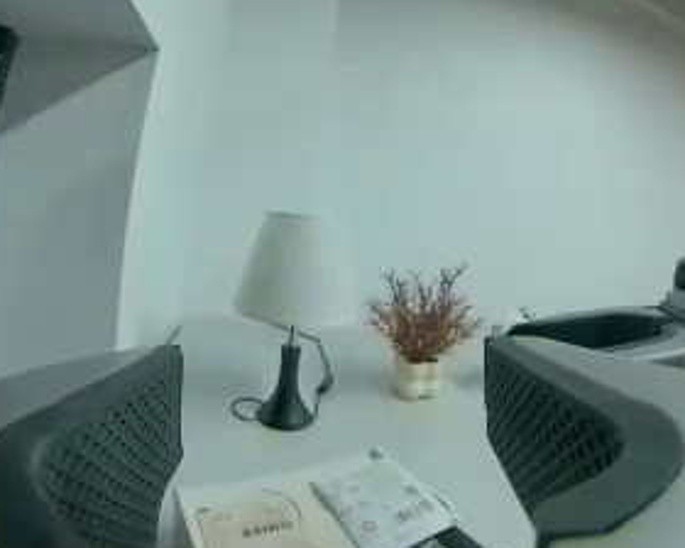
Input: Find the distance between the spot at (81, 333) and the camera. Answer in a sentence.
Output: I'd say 53 cm.
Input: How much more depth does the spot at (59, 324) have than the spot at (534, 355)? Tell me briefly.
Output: Close to 43 cm.
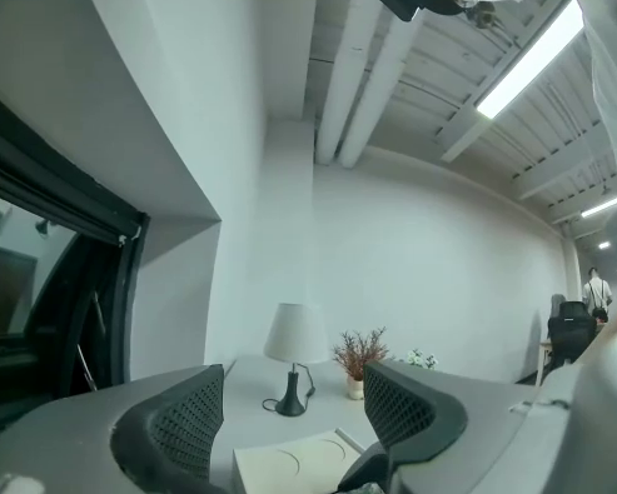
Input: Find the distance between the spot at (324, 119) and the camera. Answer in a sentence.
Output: I'd say 124 cm.
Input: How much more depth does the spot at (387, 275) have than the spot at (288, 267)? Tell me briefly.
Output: Close to 27 cm.
